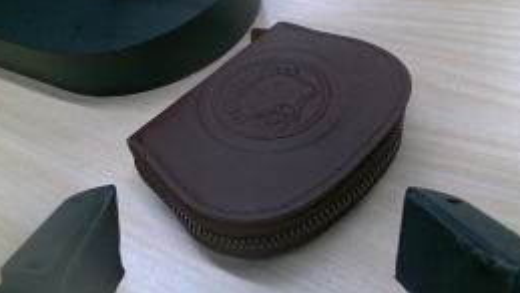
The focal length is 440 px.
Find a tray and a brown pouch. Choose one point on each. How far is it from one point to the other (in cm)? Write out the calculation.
Tray: at (103, 21), depth ≈ 29.2 cm
Brown pouch: at (266, 151), depth ≈ 16.0 cm
Offset across the image ≈ 13.7 cm
Depth offset = 29.2 - 16.0 = 13.2 cm
Distance = √(offset across the image² + depth offset²) = √(13.7² + 13.2²) = 19.0 cm
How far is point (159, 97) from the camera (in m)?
0.23
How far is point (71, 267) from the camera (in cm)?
7.1
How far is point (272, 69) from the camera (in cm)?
18.8
